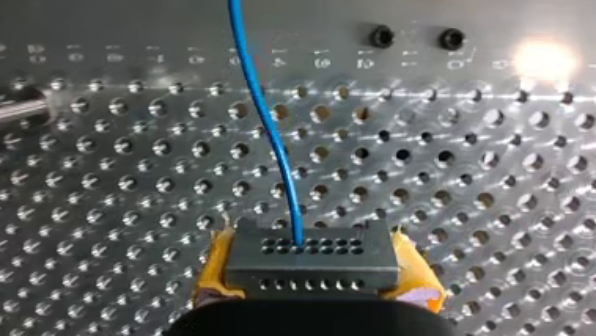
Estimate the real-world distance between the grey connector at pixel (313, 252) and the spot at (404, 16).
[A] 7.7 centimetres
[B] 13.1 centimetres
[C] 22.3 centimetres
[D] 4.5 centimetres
B
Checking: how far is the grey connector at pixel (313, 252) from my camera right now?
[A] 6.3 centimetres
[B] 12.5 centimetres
B
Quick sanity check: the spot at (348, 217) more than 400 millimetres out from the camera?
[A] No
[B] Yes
A
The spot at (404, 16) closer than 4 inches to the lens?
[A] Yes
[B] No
B
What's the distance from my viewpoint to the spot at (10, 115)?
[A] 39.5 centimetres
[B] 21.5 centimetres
B
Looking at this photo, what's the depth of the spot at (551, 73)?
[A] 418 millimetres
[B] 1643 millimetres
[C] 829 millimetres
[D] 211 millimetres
D
